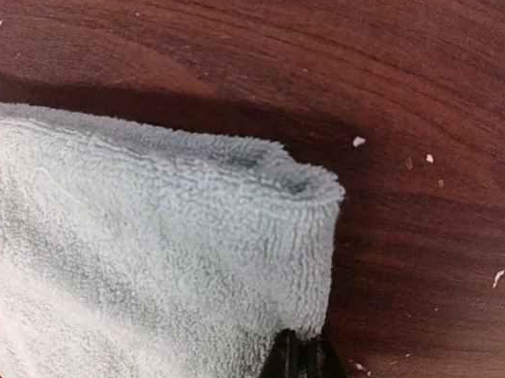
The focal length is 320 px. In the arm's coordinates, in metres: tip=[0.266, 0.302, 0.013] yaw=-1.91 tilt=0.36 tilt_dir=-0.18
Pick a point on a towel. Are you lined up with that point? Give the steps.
Towel: at (154, 252)
Going straight down, the gripper lands at: (302, 344)
Error right in the image ~ -0.041 m
Error up in the image ~ 0.033 m
Image right, in the arm's axes = (cos(yaw), sin(yaw)) = (cos(-1.91), sin(-1.91)) = (-0.333, -0.943)
Image up, in the arm's axes = (-sin(yaw), cos(yaw)) = (0.943, -0.333)
Move = error right * image right + error up * image up = -0.041 * (-0.333, -0.943) + 0.033 * (0.943, -0.333) = (0.045, 0.028) m
Goal = tip + move = (0.266, 0.302) + (0.045, 0.028) = (0.311, 0.330) m
Length of the move = sqrt(0.045**2 + 0.028**2) = 0.053 m
Lined up (within 0.02 m)? 0.053 >= 0.02, so no
